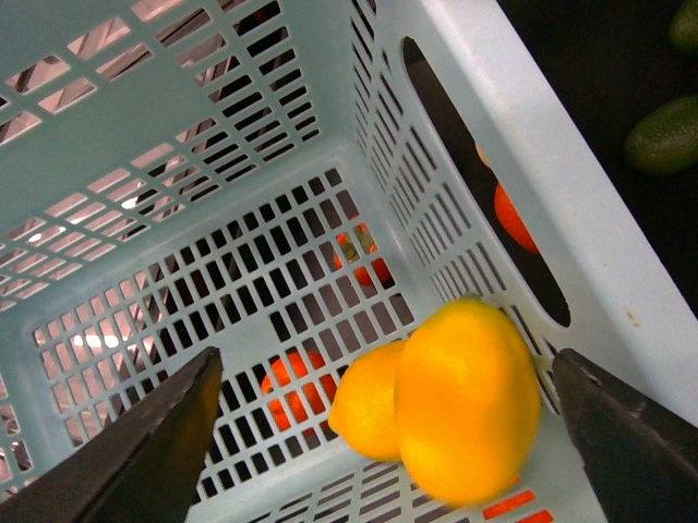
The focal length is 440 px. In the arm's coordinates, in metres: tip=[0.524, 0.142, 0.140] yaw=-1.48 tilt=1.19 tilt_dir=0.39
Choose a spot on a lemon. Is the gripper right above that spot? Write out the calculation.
Lemon: pixel (467, 397)
Spot straight below the gripper: (516, 434)
Offset right in the image ~ -0.013 m
Offset up in the image ~ 0.013 m
Image right, in the arm's axes = (cos(yaw), sin(yaw)) = (cos(-1.48), sin(-1.48)) = (0.091, -0.996)
Image up, in the arm's axes = (-sin(yaw), cos(yaw)) = (0.996, 0.091)
Move = offset right * image right + offset up * image up = -0.013 * (0.091, -0.996) + 0.013 * (0.996, 0.091) = (0.012, 0.014) m
New position = tip + move = (0.524, 0.142) + (0.012, 0.014) = (0.536, 0.156) m
Length of the move = sqrt(0.012**2 + 0.014**2) = 0.018 m
Lined up (within 0.02 m)? 0.018 < 0.02, so yes
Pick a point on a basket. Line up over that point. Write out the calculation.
Basket: pixel (524, 174)
Spot straight below the gripper: (516, 434)
Offset right in the image ~ 0.038 m
Offset up in the image ~ 0.046 m
Image right, in the arm's axes = (cos(yaw), sin(yaw)) = (cos(-1.48), sin(-1.48)) = (0.091, -0.996)
Image up, in the arm's axes = (-sin(yaw), cos(yaw)) = (0.996, 0.091)
Move = offset right * image right + offset up * image up = 0.038 * (0.091, -0.996) + 0.046 * (0.996, 0.091) = (0.049, -0.034) m
New position = tip + move = (0.524, 0.142) + (0.049, -0.034) = (0.573, 0.108) m
Length of the move = sqrt(0.049**2 + (-0.034)**2) = 0.060 m
Already lined up (within 0.02 m)? 0.060 >= 0.02, so no
